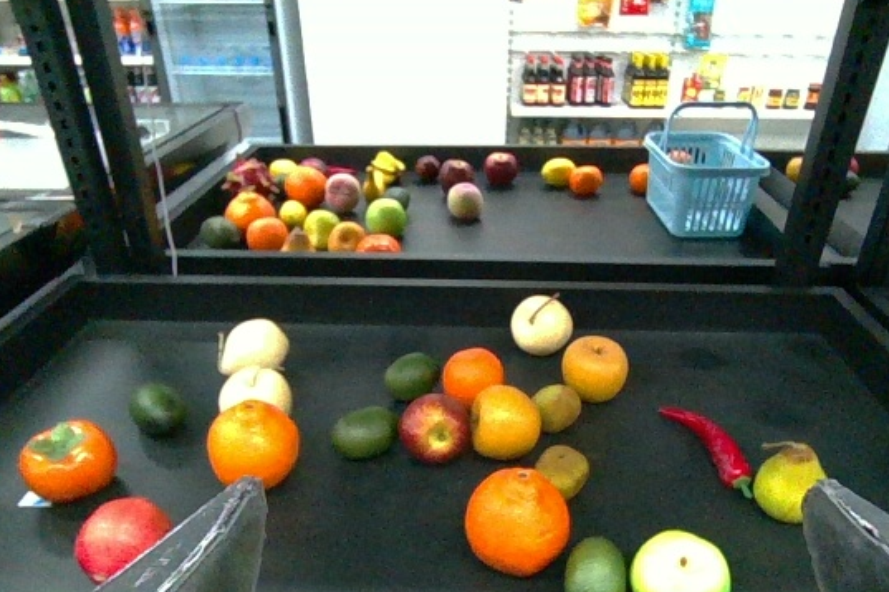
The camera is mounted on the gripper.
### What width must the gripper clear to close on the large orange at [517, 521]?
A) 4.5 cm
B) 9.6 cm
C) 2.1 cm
B

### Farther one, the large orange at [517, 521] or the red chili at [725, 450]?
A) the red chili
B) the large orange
A

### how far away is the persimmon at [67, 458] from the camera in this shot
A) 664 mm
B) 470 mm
A

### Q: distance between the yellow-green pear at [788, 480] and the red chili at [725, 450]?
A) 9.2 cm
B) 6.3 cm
A

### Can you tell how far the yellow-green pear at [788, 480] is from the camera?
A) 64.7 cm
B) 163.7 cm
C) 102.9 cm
A

